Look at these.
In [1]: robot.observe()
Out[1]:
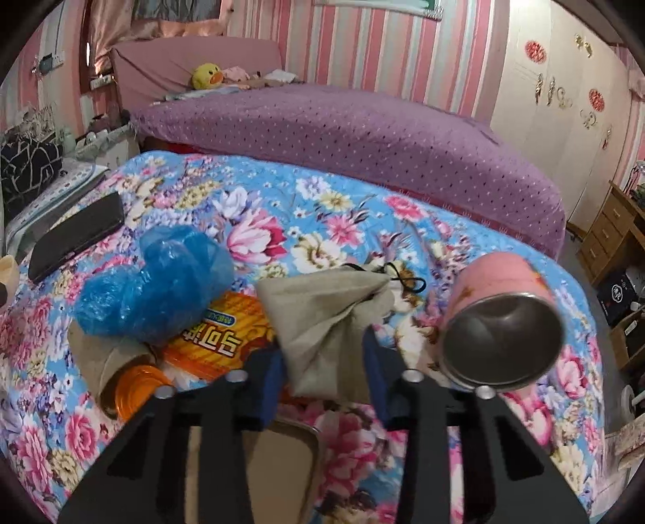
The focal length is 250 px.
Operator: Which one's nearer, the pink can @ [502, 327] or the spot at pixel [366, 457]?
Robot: The spot at pixel [366, 457].
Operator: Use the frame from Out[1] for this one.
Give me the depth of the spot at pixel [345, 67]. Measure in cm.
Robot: 200.2 cm.
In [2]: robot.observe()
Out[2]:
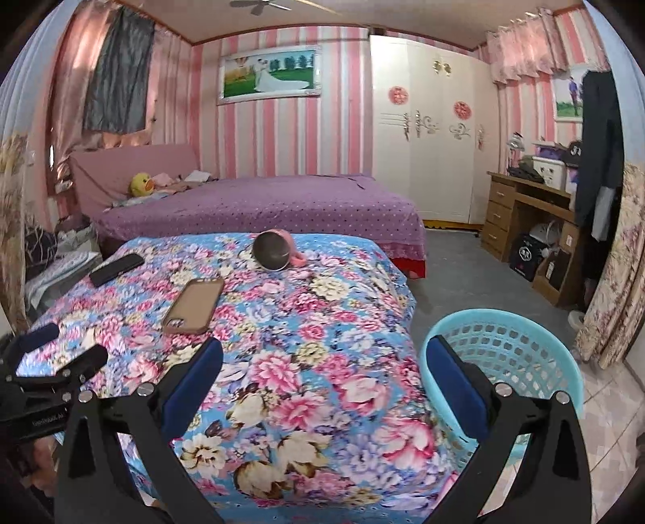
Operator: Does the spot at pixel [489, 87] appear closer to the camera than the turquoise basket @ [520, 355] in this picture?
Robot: No.
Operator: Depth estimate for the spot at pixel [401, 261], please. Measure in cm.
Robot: 120.7 cm.
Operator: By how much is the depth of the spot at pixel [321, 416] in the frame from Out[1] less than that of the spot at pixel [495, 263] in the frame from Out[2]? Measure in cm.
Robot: 161.1 cm.
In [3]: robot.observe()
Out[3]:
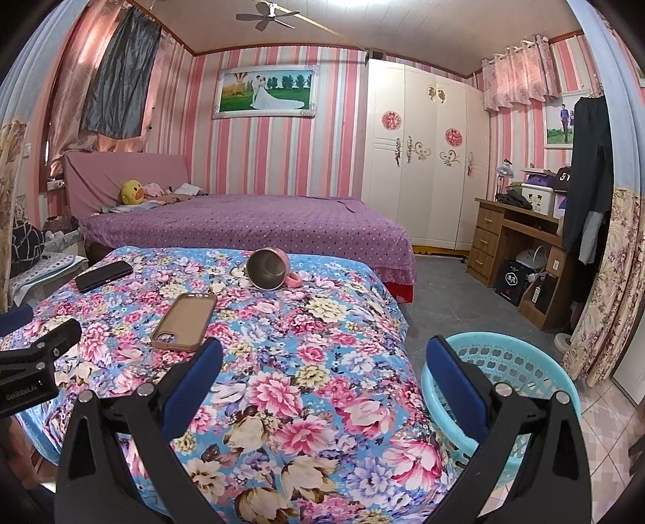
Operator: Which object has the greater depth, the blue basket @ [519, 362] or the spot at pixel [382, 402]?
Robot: The blue basket @ [519, 362].
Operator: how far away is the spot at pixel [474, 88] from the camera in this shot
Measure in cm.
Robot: 202.6 cm.
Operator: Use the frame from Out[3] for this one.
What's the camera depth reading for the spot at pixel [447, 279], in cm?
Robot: 196.1 cm.
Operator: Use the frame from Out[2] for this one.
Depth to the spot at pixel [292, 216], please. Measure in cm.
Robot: 113.8 cm.
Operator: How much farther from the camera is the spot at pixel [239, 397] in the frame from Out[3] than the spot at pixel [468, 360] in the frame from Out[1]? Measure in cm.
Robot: 9.4 cm.
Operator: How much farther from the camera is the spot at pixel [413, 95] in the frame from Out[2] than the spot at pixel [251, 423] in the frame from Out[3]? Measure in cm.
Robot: 180.1 cm.
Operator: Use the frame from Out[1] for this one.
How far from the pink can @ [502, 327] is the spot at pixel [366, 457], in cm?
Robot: 11.3 cm.
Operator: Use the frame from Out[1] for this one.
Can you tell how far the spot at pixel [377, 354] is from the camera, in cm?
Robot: 9.1 cm.
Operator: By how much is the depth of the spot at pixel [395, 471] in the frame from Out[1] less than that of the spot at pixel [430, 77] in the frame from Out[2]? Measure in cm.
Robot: 179.4 cm.
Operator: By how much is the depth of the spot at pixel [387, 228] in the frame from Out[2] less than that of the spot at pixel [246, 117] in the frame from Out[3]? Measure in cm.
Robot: 150.0 cm.
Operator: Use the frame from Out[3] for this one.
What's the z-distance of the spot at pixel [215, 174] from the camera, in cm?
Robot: 286.4 cm.
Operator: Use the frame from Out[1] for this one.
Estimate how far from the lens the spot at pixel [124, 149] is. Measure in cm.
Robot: 89.4 cm.
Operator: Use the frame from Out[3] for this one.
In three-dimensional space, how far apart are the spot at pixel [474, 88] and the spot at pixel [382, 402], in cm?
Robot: 342.5 cm.
